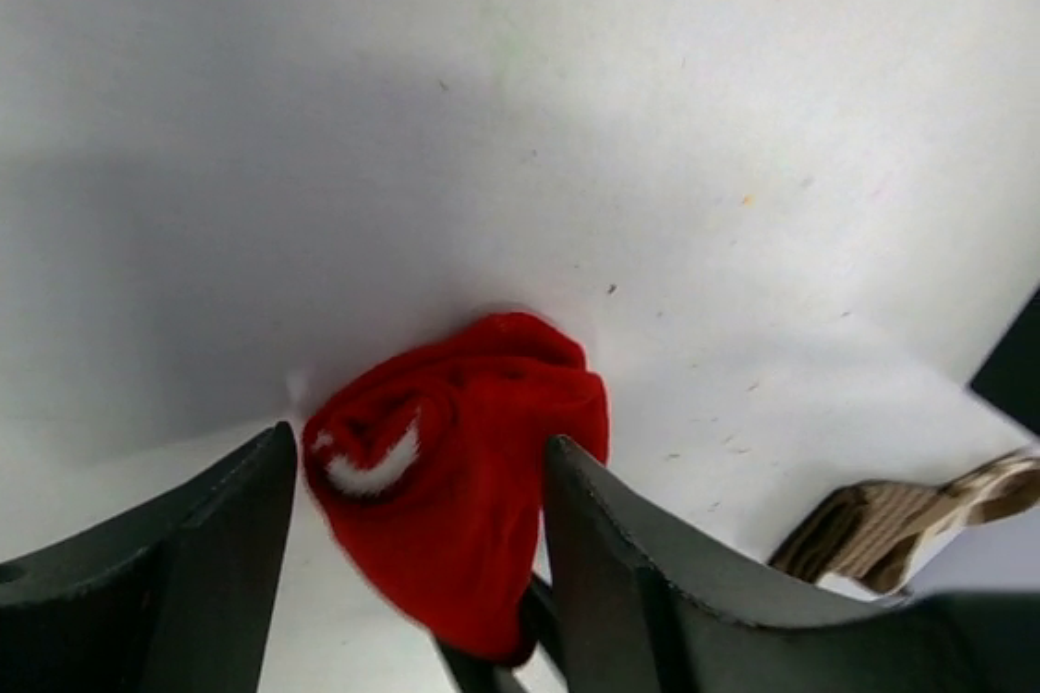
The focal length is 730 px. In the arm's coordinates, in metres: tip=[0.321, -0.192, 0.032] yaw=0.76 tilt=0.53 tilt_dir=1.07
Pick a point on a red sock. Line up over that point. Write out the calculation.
Red sock: pixel (422, 457)
Going straight down, the gripper lands at: (408, 434)
Error right in the picture ~ 0.001 m
Error up in the picture ~ -0.005 m
Picture right, in the arm's axes = (cos(yaw), sin(yaw)) = (cos(0.76), sin(0.76)) = (0.725, 0.689)
Picture up, in the arm's axes = (-sin(yaw), cos(yaw)) = (-0.689, 0.725)
Move = error right * picture right + error up * picture up = 0.001 * (0.725, 0.689) + (-0.005) * (-0.689, 0.725) = (0.004, -0.003) m
New position = tip + move = (0.321, -0.192) + (0.004, -0.003) = (0.325, -0.195) m
Length of the move = sqrt(0.004**2 + (-0.003)**2) = 0.005 m
Lined up before the move (within 0.02 m)? 0.005 < 0.02, so yes
